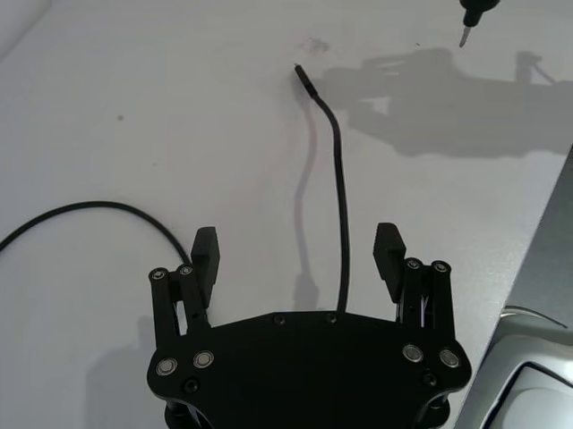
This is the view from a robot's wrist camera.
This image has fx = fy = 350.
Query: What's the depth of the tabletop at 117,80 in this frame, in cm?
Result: 32.6 centimetres.
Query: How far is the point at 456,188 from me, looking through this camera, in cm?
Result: Roughly 27.0 centimetres.
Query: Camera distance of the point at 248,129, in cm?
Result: Roughly 29.6 centimetres.
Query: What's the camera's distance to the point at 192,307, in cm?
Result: The point at 192,307 sits about 13.2 centimetres away.
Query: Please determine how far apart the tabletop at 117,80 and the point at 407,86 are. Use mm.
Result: 264 millimetres
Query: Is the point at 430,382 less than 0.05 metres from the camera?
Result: No.
